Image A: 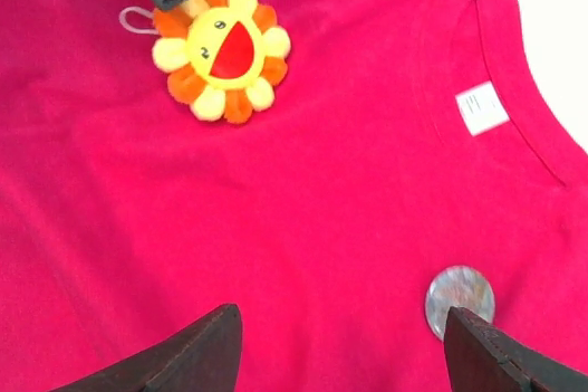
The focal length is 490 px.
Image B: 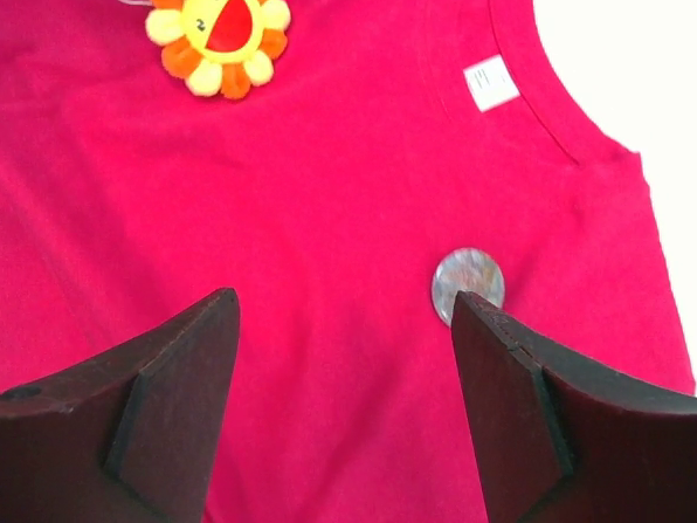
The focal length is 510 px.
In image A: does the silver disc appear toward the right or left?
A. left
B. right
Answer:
B
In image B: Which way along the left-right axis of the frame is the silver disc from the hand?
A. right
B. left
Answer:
A
